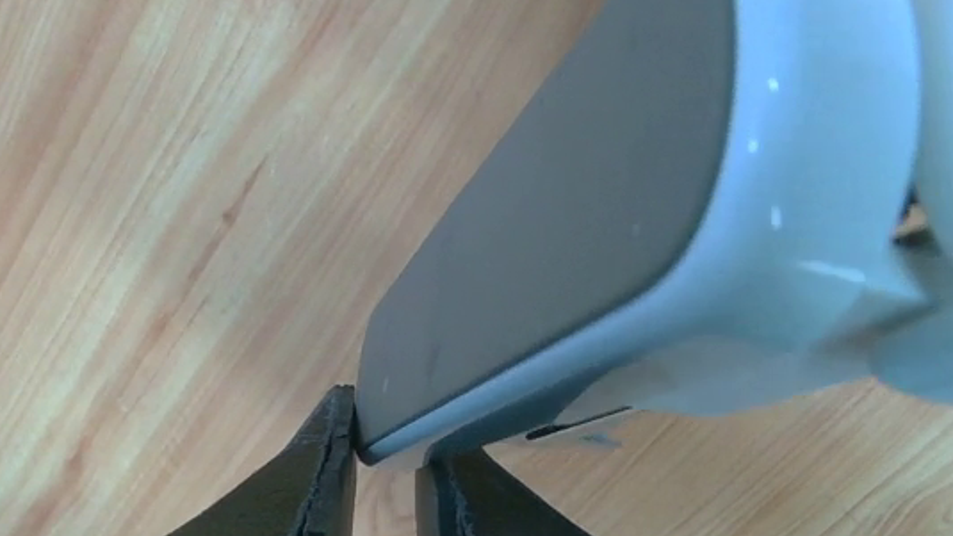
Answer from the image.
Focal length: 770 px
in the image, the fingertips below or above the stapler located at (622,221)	below
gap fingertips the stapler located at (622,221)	10.0 centimetres
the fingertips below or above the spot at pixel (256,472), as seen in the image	above
